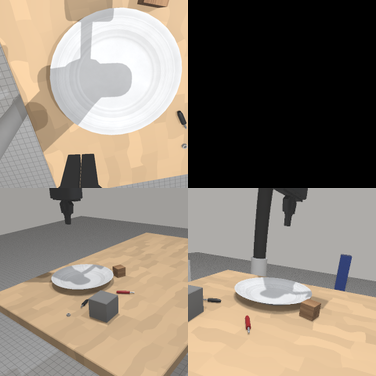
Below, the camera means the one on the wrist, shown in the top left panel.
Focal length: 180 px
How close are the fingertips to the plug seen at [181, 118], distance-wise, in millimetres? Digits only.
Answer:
272
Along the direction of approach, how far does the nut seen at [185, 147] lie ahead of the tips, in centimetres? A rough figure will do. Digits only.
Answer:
20
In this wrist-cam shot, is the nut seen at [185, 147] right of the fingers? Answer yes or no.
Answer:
yes
